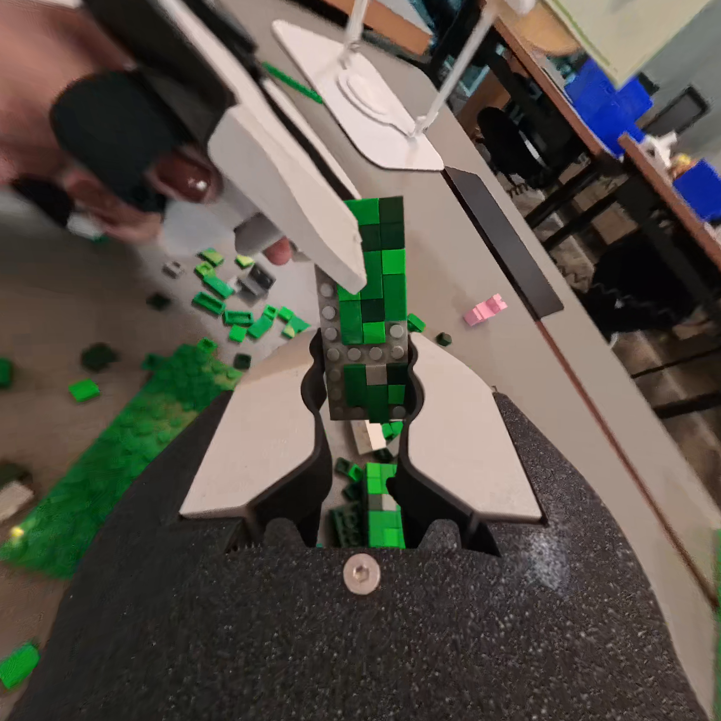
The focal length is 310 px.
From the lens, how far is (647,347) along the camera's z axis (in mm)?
2948

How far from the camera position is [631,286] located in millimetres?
1358

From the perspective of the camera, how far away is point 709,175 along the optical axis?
3.728ft

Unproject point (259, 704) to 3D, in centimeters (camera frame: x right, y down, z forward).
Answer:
(-1.2, 4.1, 3.8)

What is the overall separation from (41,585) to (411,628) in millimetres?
138

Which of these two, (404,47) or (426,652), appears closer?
(426,652)

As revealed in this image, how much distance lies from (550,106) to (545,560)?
197.8 centimetres

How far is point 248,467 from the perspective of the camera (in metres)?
0.071

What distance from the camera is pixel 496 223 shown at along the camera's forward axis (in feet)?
1.495

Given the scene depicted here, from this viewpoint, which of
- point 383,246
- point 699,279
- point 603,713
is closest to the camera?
point 603,713

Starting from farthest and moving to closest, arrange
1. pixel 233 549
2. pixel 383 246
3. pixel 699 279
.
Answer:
pixel 699 279 > pixel 383 246 > pixel 233 549

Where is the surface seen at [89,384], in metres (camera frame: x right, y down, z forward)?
(-0.115, 0.010, 0.135)

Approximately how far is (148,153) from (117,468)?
0.113m

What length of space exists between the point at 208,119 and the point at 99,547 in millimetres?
97

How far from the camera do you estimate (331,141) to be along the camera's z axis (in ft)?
1.057

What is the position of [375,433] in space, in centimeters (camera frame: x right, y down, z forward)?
(0.9, 4.3, 18.2)

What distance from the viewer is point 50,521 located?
112 millimetres

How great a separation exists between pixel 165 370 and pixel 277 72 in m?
0.341

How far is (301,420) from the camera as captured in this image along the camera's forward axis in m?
0.082

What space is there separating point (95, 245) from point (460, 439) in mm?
200

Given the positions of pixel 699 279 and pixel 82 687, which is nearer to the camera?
pixel 82 687

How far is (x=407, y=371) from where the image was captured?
117 millimetres

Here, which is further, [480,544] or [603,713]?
[480,544]
